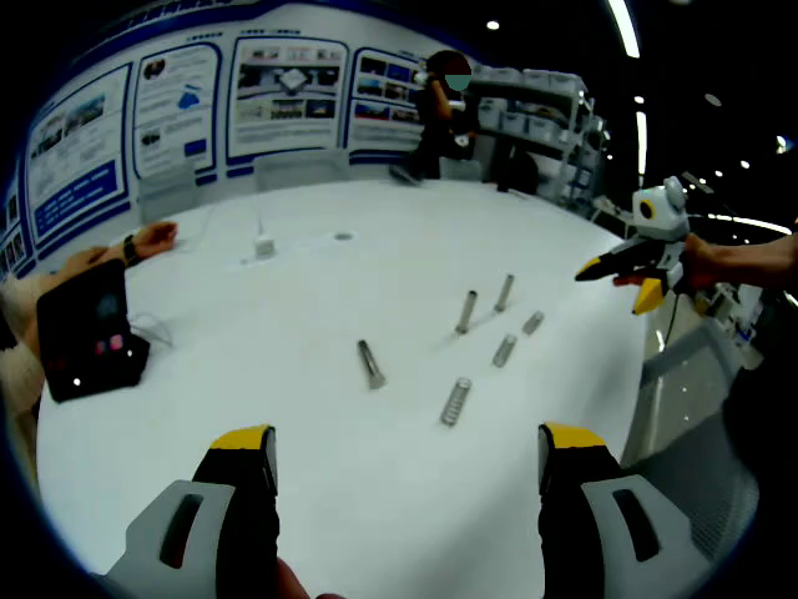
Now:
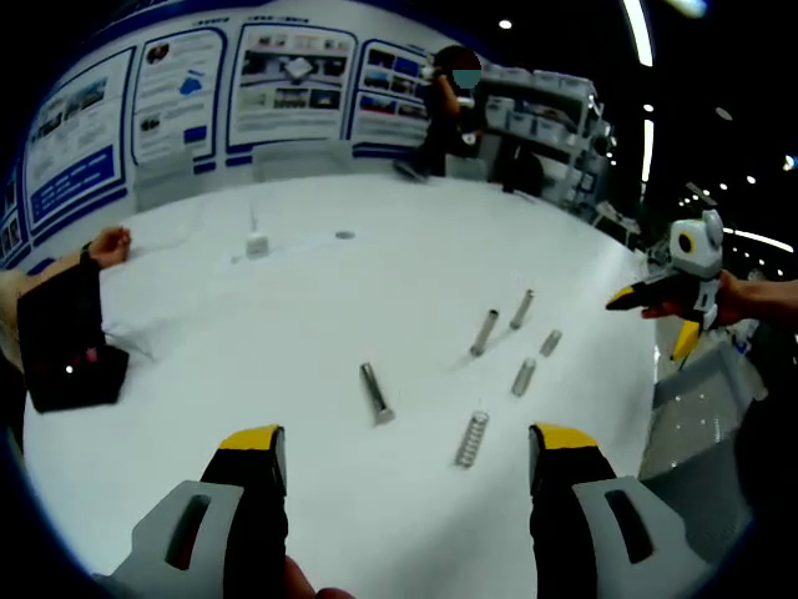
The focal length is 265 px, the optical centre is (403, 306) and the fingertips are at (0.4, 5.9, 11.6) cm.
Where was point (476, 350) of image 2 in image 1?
[461, 328]
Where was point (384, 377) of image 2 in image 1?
[378, 351]
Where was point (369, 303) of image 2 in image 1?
[365, 293]
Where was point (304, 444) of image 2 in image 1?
[305, 423]
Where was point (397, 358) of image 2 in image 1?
[389, 337]
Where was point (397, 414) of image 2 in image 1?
[388, 380]
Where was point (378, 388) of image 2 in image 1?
[372, 359]
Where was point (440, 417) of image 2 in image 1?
[427, 384]
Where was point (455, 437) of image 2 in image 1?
[441, 401]
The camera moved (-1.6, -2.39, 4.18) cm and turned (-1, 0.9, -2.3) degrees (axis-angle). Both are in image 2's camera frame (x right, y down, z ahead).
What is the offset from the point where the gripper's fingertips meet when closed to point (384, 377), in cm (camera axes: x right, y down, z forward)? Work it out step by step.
Match in image 1: (378, 351)
Lens distortion: small
Without the rotation = (378, 351) rotated by (1, -0.9, 2.3) degrees = (372, 345)
Parallax in y = 345 - 377 = -32 px
Pixels from centre = 345 - 306 = 39 px
Depth = (focal length · move down - pixels from centre · move ahead) / parallax = (265 · (-2.39) - 39 · 4.18) / (-32) = (-633.35 - 163.02) / (-32) = -796.37 / (-32) = 24.9 cm
Right of the camera = (x - centre x) · depth / focal length = (384 - 403) · 24.9 / 265 = -1.8 cm
Down from the camera = (y - centre y) · depth / focal length = (377 - 306) · 24.9 / 265 = 6.7 cm
From the fingertips = (right, down, depth) - fingertips = (-1.8, 6.7, 24.9) - (0.4, 5.9, 11.6) = (-2.2, 0.8, 13.3) cm
Between the fingers? no
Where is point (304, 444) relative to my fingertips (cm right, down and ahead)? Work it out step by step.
Match in image 1: (305, 423)
Lens distortion: too large to triangulate
Depth ≈ 17.8 cm
Right of the camera ≈ -7.7 cm
Down from the camera ≈ 10.9 cm
From the fingertips = (right, down, depth) - fingertips = (-7.7, 10.9, 17.8) - (0.4, 5.9, 11.6) = (-8.1, 5.0, 6.2) cm
Between the fingers? no
